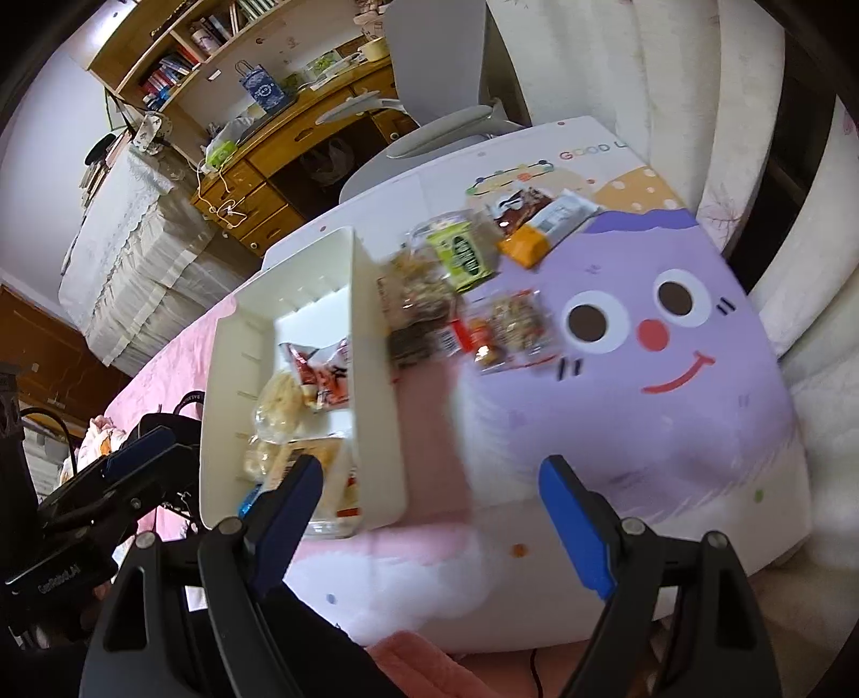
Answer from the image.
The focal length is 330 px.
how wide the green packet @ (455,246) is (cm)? Something like 4.2 centimetres.
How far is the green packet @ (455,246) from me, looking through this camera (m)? I'd estimate 0.327 metres.
